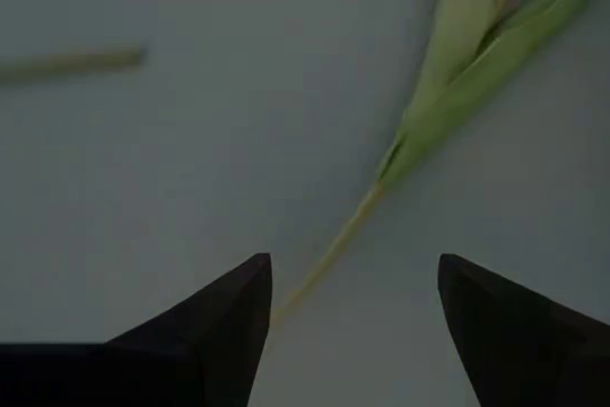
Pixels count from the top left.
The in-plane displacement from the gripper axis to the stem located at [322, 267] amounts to 1 cm to the left and 2 cm down.
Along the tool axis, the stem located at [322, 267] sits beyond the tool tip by 4 cm.
